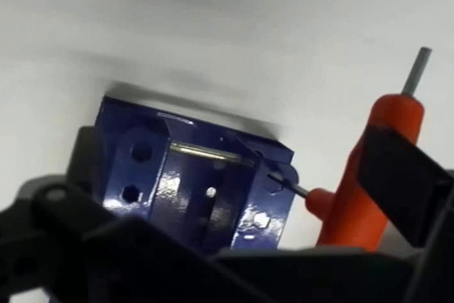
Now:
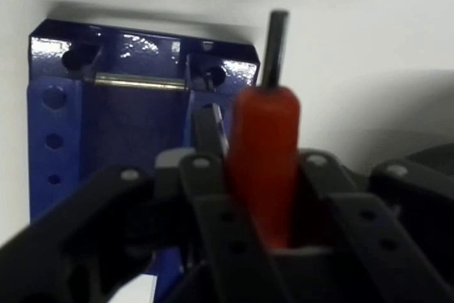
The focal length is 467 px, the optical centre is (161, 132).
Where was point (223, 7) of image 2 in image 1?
[257, 106]
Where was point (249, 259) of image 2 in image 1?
on the gripper
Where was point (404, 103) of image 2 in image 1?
hidden
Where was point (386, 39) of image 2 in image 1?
hidden
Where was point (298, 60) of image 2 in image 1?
[312, 158]
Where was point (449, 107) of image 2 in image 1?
hidden
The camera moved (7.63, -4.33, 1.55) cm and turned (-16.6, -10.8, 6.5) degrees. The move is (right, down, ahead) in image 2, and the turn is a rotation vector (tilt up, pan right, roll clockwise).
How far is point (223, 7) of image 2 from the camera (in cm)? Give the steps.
Match in image 1: (257, 106)
Lens distortion: small
With the camera's turn undone = (257, 106) rotated by (16.6, 10.8, -6.5) degrees = (352, -60)
Parallax in x = 352 - 223 = 129 px
Pixels from centre = 352 - 161 = 191 px
Depth = (focal length × move right - pixels from centre × move ahead) / parallax = (467 × 7.63 - 191 × 1.55) / 129 = (3563.21 - 296.05) / 129 = 3267.16 / 129 = 25.3 cm
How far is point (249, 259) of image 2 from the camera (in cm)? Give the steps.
Match in image 1: it moves with the camera, so can't triangulate
Depth ≈ 8.6 cm
